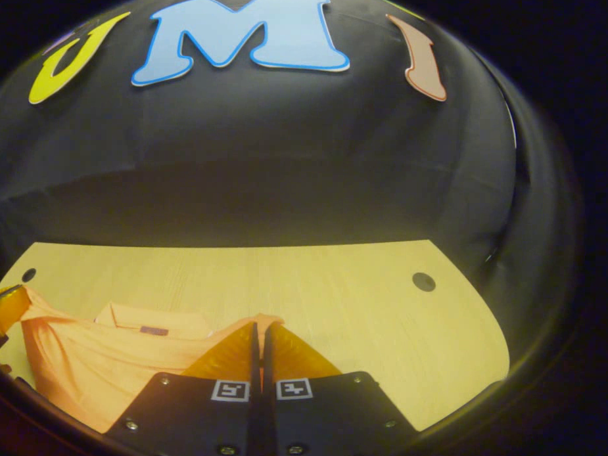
<question>Which is farther away in this picture, the surface at (227, 357) or the surface at (101, 284)?</question>
<answer>The surface at (101, 284) is more distant.</answer>
<question>How far do you reckon the surface at (352, 230) is from the surface at (382, 311)?</question>
<answer>About 192 millimeters.</answer>
<question>I want to know how far the surface at (348, 293) is from the surface at (101, 284).</question>
<answer>Around 417 millimeters.</answer>
<question>closer one? the surface at (137, 294) / the surface at (365, 265)</question>
<answer>That's the surface at (137, 294).</answer>
